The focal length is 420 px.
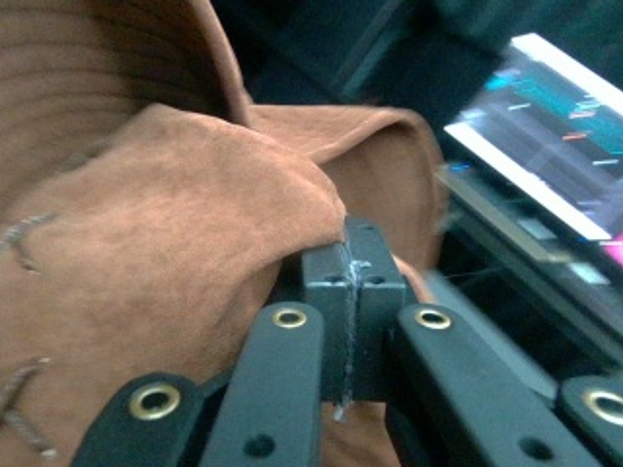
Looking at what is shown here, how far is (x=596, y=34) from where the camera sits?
5.395 feet

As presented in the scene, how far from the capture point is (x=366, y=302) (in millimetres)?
79

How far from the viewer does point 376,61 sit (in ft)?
6.109

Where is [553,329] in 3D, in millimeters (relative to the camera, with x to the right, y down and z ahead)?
(1017, 406, 1815)

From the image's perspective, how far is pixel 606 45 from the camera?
1.638m

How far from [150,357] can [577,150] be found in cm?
155.4

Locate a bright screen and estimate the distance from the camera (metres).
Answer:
[604, 146], 1.319 metres

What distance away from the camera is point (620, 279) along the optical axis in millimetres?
1374

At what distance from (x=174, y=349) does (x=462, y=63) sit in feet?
6.100

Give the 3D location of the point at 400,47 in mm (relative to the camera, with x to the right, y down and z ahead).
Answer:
(375, -791, 1811)

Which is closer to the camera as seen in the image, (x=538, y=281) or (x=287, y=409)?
(x=287, y=409)

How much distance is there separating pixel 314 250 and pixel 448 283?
6.159 feet

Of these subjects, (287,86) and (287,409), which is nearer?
(287,409)

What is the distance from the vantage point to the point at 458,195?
1040mm

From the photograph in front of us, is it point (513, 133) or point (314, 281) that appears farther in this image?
point (513, 133)

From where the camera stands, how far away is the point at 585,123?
1323 mm

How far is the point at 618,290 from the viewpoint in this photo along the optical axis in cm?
138.0
